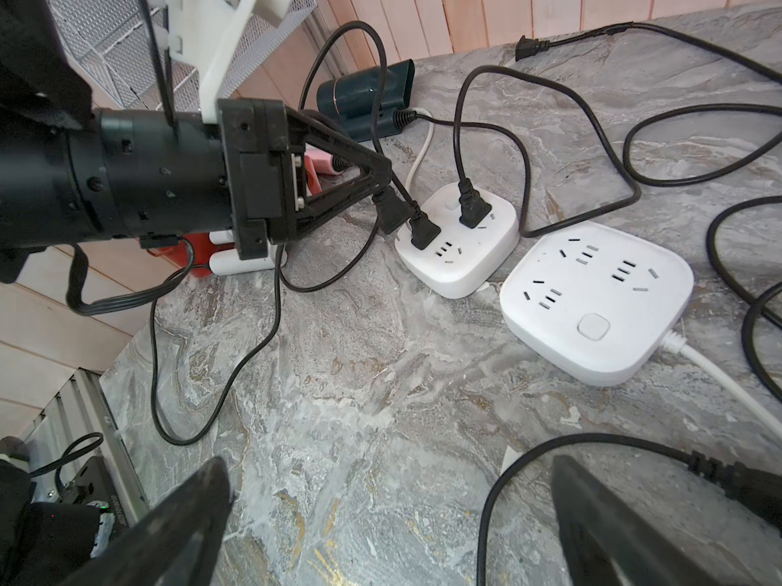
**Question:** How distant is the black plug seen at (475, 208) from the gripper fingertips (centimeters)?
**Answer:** 23.6 centimeters

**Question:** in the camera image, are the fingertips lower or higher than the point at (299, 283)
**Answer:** lower

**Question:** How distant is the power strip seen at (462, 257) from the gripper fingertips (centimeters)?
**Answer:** 21.4 centimeters

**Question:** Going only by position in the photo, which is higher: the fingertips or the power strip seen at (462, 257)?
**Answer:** the power strip seen at (462, 257)

